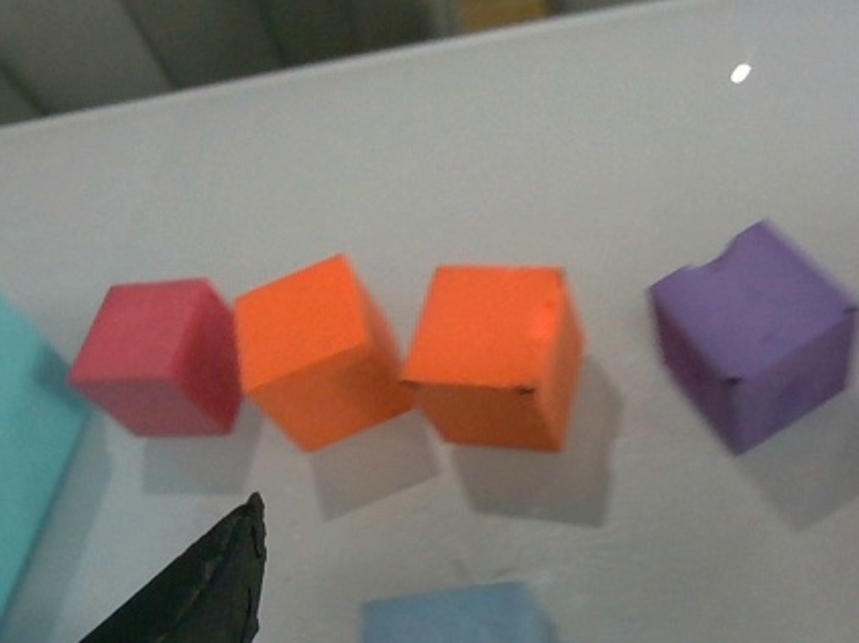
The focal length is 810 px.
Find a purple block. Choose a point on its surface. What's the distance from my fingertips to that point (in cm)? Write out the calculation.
Where the fingertips would meet: pixel (565, 515), depth ≈ 10.0 cm
Purple block: pixel (756, 324), depth ≈ 31.6 cm
Forward = object depth − fingertip depth = 31.6 − 10.0 = 21.6 cm
Right of the fingertips ≈ 9.1 cm
Down from the fingertips ≈ -2.6 cm
Straight-line distance = √(forward² + right² + down²) = √(21.6² + 9.1² + (-2.6)²) = 23.6 cm
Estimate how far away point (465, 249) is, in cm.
46.6
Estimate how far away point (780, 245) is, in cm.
33.3
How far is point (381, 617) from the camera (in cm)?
28.6
